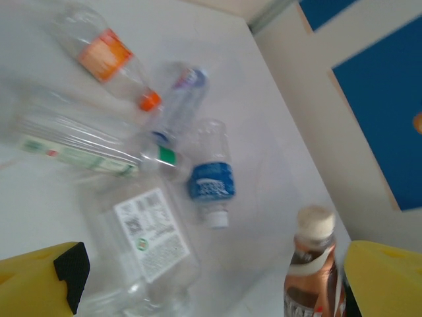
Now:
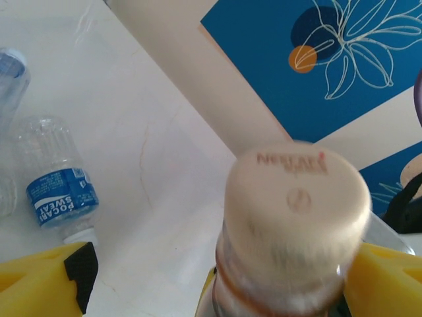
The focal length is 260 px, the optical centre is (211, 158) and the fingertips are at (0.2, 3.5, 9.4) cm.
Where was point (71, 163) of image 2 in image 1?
[226, 159]
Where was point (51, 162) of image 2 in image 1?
[214, 154]
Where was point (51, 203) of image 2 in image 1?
[209, 182]
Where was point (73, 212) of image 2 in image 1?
[221, 195]
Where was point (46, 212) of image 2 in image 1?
[204, 188]
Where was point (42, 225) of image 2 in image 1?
[196, 197]
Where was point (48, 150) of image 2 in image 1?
[214, 146]
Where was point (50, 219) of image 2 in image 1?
[204, 195]
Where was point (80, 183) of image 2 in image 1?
[229, 175]
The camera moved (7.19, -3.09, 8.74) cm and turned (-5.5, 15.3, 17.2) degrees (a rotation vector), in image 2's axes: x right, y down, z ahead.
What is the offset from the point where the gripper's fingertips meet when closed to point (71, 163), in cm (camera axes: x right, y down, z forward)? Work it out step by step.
Same point in image 1: (226, 159)
Lens distortion: small
Corrected for the turn = (226, 159) rotated by (5.5, -15.3, -17.2) degrees = (152, 140)
Shift in x = 152 - 71 = 81 px
Pixels from centre = 152 - 211 = -59 px
Depth = (focal length * move right - pixels from centre * move ahead) / shift = (260 * 7.19 - (-59) * 8.74) / 81 = (1869.4 - (-515.66)) / 81 = 2385.06 / 81 = 29.4 cm
Right of the camera = (x - centre x) * depth / focal length = (71 - 211) * 29.4 / 260 = -15.8 cm
Down from the camera = (y - centre y) * depth / focal length = (163 - 158) * 29.4 / 260 = 0.6 cm
Offset = (right, down, depth) - fingertips = (-15.8, 0.6, 29.4) - (0.2, 3.5, 9.4) = (-16.0, -2.9, 20.0) cm
Between the fingers? no
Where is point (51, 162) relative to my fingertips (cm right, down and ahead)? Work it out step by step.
Same point in image 1: (214, 154)
Lens distortion: small
Corrected for the turn = (214, 154) rotated by (5.5, -15.3, -17.2) degrees = (139, 139)
Shift in x = 139 - 51 = 88 px
Pixels from centre = 139 - 211 = -72 px
Depth = (focal length * move right - pixels from centre * move ahead) / shift = (260 * 7.19 - (-72) * 8.74) / 88 = (1869.4 - (-629.28)) / 88 = 2498.68 / 88 = 28.4 cm
Right of the camera = (x - centre x) * depth / focal length = (51 - 211) * 28.4 / 260 = -17.5 cm
Down from the camera = (y - centre y) * depth / focal length = (162 - 158) * 28.4 / 260 = 0.4 cm
Offset = (right, down, depth) - fingertips = (-17.5, 0.4, 28.4) - (0.2, 3.5, 9.4) = (-17.7, -3.1, 19.0) cm
Between the fingers? no
